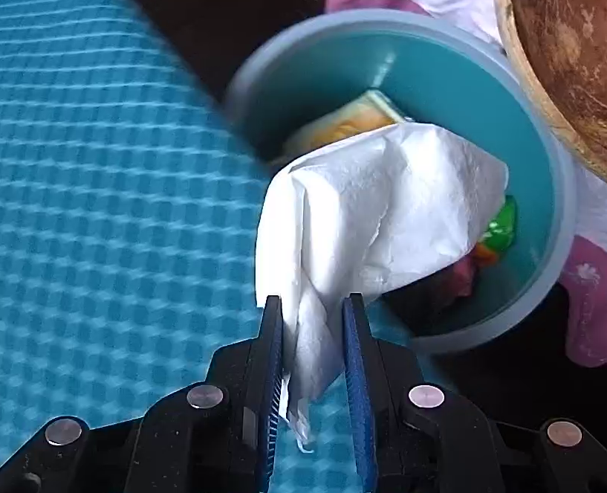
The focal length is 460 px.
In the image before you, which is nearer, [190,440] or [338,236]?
[190,440]

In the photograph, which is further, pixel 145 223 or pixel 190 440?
pixel 145 223

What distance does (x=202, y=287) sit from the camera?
0.182 m

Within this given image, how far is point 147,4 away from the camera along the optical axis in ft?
2.827

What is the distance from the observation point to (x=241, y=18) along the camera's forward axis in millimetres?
854

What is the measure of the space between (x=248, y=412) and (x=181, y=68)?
186 millimetres

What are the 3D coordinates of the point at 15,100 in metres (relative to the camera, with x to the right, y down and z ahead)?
(-0.158, -0.075, 0.204)

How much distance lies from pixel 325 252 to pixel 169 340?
0.093 metres

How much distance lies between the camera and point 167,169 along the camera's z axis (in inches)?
7.70

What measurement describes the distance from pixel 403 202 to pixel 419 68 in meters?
0.245

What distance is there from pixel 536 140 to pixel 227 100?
8.48 inches

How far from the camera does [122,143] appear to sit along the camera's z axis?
0.653 feet

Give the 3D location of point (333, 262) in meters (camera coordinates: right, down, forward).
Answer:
(0.008, 0.004, 0.114)

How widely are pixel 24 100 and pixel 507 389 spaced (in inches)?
23.57

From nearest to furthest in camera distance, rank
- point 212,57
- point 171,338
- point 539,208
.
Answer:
point 171,338, point 539,208, point 212,57

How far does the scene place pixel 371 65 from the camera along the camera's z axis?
13.09 inches

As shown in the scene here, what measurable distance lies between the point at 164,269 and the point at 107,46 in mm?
129

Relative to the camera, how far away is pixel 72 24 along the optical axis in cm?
21.9

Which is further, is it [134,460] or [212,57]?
[212,57]

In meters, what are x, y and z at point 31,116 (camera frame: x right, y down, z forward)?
(-0.144, -0.065, 0.202)

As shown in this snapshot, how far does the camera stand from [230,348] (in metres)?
0.102

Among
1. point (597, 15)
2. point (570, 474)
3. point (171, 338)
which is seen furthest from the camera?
point (171, 338)

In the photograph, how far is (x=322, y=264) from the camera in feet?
0.374
